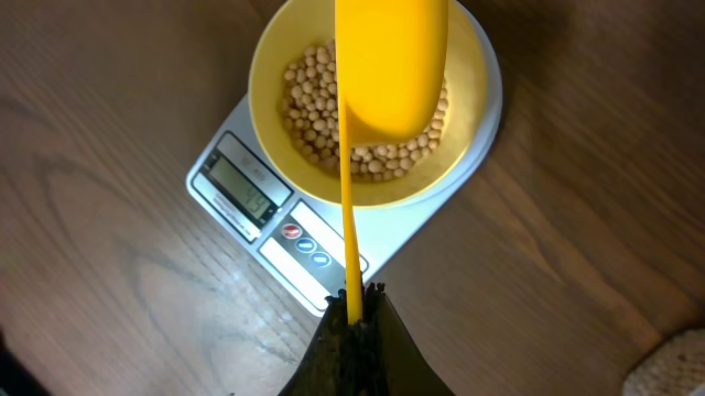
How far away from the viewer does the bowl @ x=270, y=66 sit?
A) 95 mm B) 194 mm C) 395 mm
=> B
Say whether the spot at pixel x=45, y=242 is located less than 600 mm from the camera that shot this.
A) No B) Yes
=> B
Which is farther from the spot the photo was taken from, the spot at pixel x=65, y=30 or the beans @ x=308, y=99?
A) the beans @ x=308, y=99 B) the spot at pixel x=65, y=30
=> B
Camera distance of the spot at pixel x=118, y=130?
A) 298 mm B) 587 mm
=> A
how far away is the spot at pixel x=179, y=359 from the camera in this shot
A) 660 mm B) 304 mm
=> B
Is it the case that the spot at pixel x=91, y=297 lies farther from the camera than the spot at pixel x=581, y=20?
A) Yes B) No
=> A
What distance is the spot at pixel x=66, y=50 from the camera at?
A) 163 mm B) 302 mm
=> B
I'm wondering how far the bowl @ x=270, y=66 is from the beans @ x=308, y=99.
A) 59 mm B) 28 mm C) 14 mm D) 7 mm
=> B
